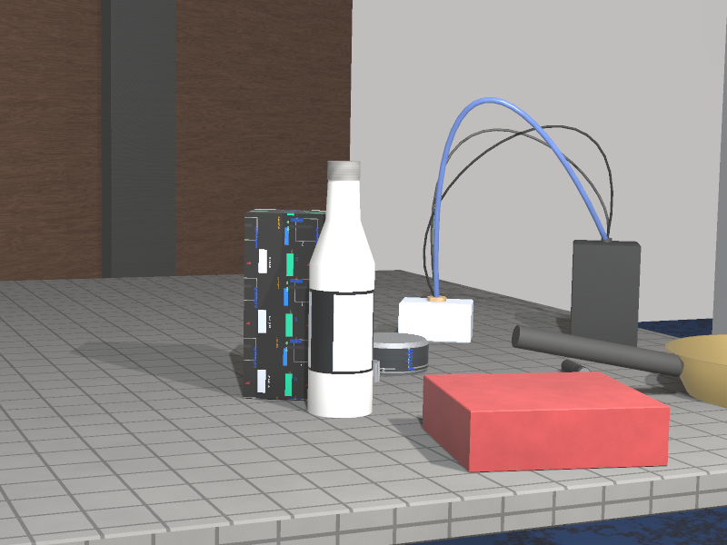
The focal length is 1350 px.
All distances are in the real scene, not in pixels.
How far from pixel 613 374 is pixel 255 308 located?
42.0 centimetres

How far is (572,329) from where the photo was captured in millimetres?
1639

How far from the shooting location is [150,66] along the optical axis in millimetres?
3665

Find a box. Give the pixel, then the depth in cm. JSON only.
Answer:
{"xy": [544, 421], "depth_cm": 104.1}

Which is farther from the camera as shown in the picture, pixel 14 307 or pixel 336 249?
pixel 14 307

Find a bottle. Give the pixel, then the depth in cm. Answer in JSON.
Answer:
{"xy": [341, 304], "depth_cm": 121.0}

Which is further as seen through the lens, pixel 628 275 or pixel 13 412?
pixel 628 275

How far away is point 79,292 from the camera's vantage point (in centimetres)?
208.1

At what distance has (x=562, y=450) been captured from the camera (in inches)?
41.21

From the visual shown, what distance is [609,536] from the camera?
3.20 meters

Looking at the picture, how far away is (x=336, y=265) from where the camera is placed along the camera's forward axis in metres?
1.21

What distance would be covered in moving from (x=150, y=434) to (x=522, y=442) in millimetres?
320

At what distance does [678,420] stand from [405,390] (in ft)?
0.90

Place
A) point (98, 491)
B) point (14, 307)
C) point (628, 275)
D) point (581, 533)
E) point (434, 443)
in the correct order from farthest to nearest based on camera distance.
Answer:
point (581, 533)
point (14, 307)
point (628, 275)
point (434, 443)
point (98, 491)

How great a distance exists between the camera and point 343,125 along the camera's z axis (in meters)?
6.26

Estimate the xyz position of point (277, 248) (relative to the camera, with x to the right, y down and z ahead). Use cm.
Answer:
(-8.2, -2.3, 128.1)

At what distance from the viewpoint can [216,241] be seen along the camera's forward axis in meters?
5.29

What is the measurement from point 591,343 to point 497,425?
0.974 ft

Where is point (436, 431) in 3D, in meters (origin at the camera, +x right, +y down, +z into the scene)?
(0.061, 0.134, 1.132)
